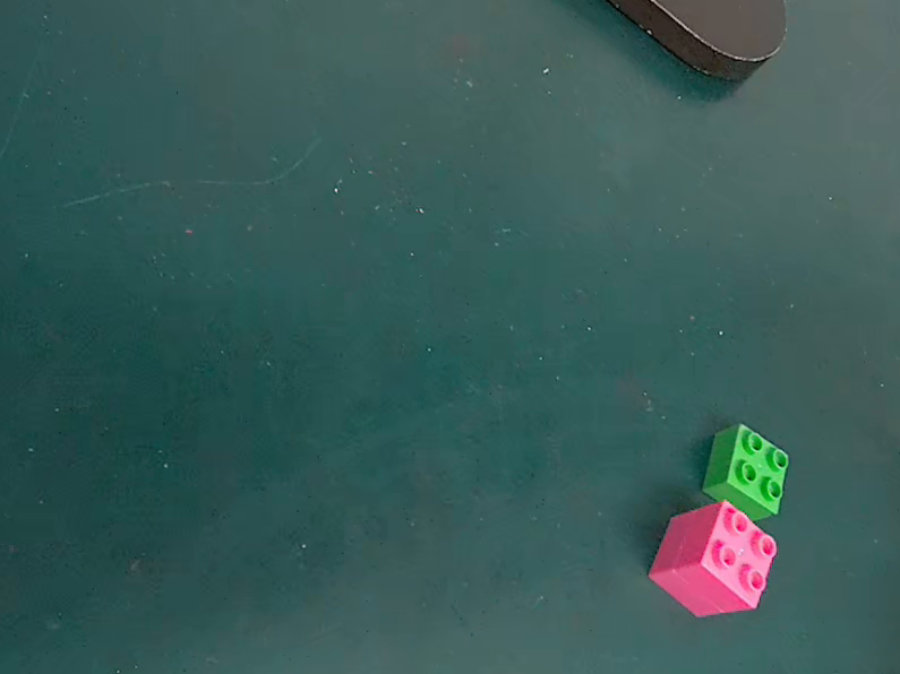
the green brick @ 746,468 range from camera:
14.1 inches
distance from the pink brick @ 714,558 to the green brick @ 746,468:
2.5 inches
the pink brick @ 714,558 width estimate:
1.8 inches
